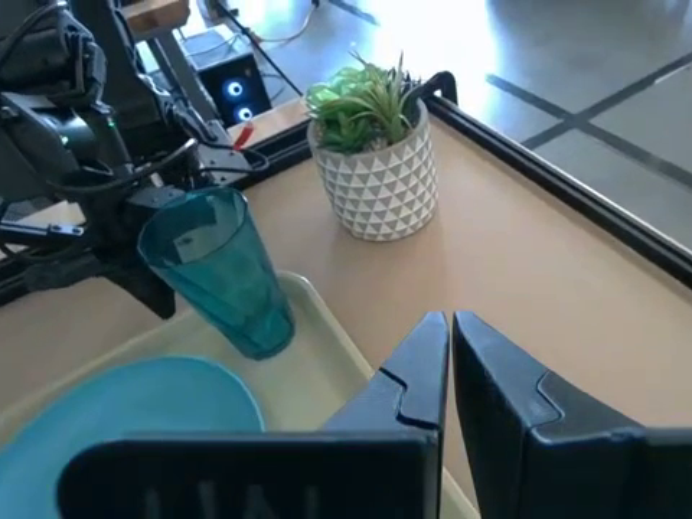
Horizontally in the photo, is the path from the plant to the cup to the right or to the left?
left
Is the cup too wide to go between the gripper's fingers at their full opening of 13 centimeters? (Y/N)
N.
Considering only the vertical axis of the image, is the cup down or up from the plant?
down
